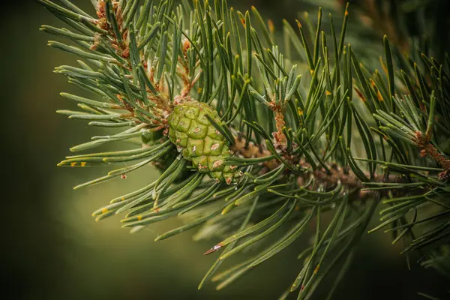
Tell me how far into the scene the young pine cone at x=201, y=139 sits, measured from the camera.
1. 20.1 cm
2. 40.6 cm
3. 81.9 cm
4. 10.0 cm
1
What gripper opening do I need for the young pine cone at x=201, y=139?
1.9 cm
Longest side of the young pine cone at x=201, y=139 — how long?
1. 2.4 cm
2. 5.4 cm
3. 3.6 cm
3
